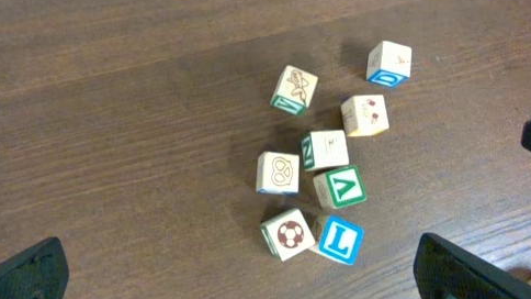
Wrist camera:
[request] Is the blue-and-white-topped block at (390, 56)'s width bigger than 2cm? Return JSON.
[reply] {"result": true}
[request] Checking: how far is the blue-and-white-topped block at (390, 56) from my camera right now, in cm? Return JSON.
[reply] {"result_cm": 33.3}
